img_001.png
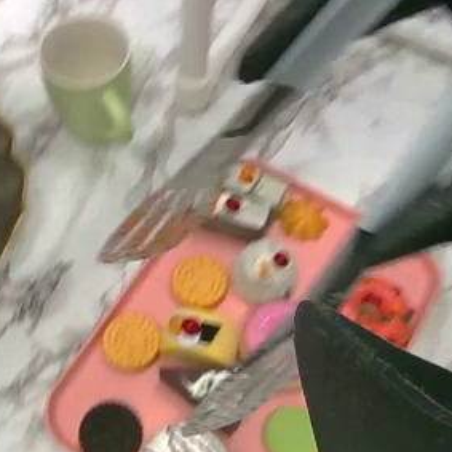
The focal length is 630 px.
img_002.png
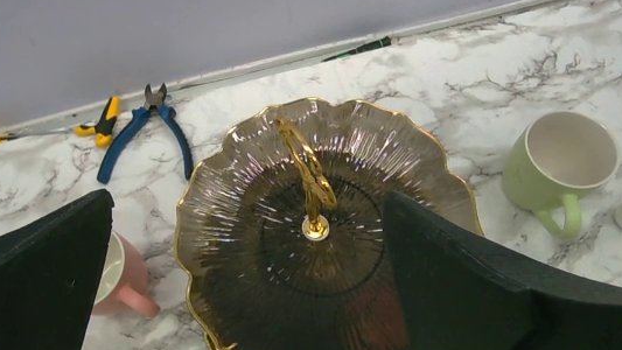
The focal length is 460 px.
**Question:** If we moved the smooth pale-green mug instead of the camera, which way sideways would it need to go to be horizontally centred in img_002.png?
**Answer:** left

